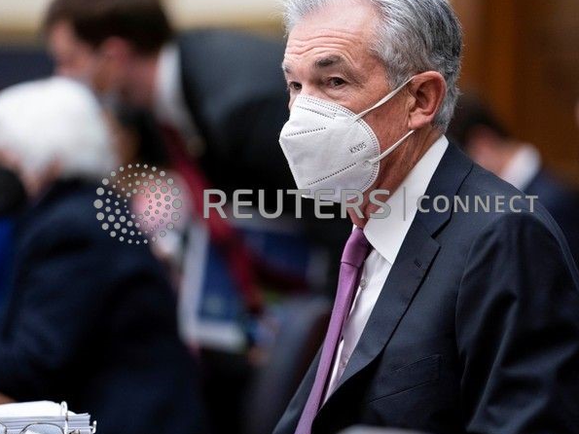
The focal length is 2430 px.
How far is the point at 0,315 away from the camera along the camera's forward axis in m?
5.95

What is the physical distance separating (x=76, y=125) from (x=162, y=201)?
35cm

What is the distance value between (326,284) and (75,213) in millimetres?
1642

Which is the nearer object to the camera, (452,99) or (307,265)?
(452,99)

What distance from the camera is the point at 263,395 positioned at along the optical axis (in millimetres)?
5746

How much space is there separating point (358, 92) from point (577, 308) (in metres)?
0.54

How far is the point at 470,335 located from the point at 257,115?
14.1 ft

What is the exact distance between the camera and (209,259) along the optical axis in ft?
25.4

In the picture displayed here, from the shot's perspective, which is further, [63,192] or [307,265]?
[307,265]

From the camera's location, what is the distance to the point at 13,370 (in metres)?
5.45

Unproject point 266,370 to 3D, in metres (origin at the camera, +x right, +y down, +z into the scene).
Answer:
(-0.06, 0.37, 5.79)

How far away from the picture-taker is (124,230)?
5.45 metres

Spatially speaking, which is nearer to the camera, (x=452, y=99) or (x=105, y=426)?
(x=452, y=99)

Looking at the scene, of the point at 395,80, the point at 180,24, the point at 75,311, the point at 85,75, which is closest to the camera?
the point at 395,80

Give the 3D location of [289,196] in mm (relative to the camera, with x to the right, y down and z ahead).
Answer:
(0, -57, 6594)

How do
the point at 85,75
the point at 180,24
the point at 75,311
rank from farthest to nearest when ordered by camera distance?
1. the point at 180,24
2. the point at 85,75
3. the point at 75,311

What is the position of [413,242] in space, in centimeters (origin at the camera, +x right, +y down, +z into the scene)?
(17, 4, 340)

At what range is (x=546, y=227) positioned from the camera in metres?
3.11

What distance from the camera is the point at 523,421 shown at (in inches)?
116

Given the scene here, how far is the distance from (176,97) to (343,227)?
4.68 feet

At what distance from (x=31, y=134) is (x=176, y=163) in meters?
2.20

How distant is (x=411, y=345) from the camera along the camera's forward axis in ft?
10.6

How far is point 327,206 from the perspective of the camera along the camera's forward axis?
6.39 m
